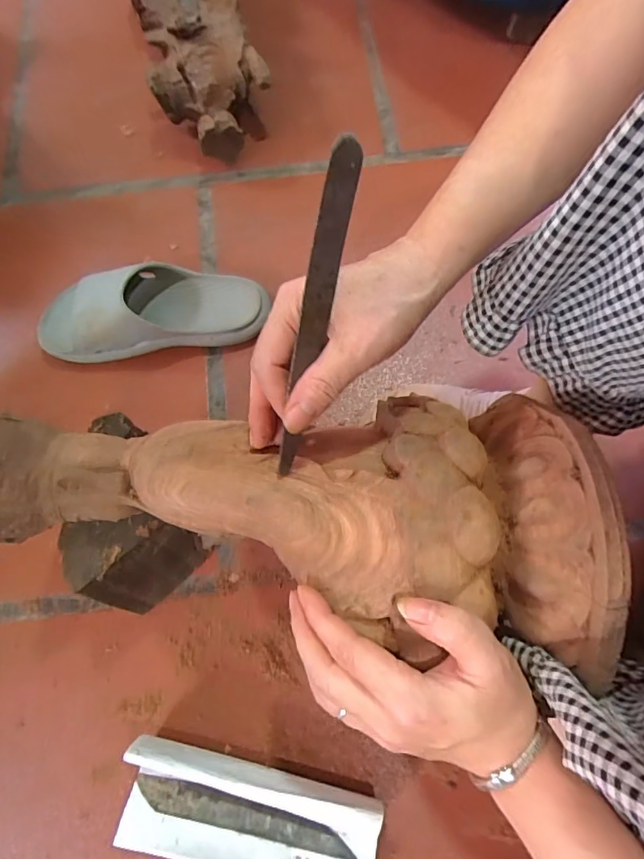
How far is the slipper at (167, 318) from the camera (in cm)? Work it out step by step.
Opposite edges: (37, 327), (269, 297)
Real size parallel to the image plane ≈ 26.0 cm
Size in the image = √((269 − 37)² + (327 − 297)²) = 234 px
Focal length ≈ 470 px
Distance = focal length × real size ÷ size in the image = 470 × 26.0 ÷ 234 = 52.2 cm
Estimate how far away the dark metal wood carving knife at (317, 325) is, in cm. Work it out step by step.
Opposite edges: (351, 135), (282, 476)
Real size parallel to the image plane ≈ 18.5 cm
Size in the image = √((351 − 282)² + (476 − 135)²) = 348 px
Distance = focal length × real size ÷ size in the image = 470 × 18.5 ÷ 348 = 25.0 cm
